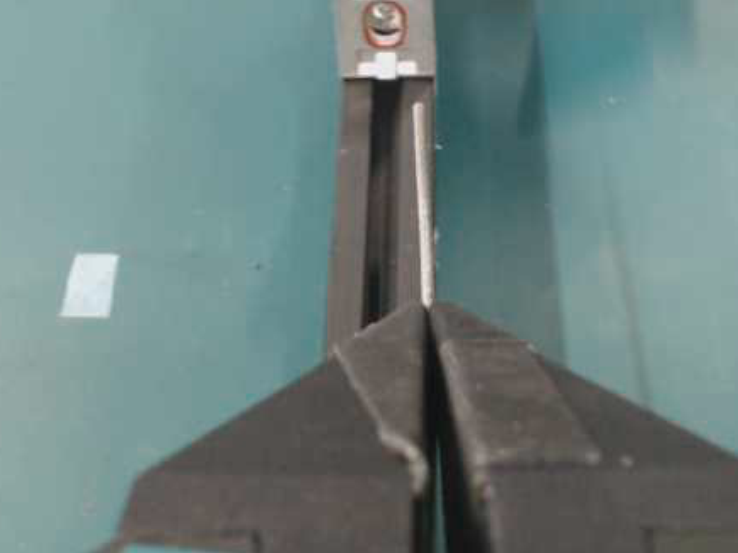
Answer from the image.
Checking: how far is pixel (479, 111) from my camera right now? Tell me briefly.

The z-distance from the camera to pixel (479, 111) is 27.8cm.

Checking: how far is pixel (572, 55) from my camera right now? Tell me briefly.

The z-distance from the camera to pixel (572, 55) is 28.8cm.

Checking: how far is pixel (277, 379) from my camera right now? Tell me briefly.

The z-distance from the camera to pixel (277, 379) is 23.3cm.

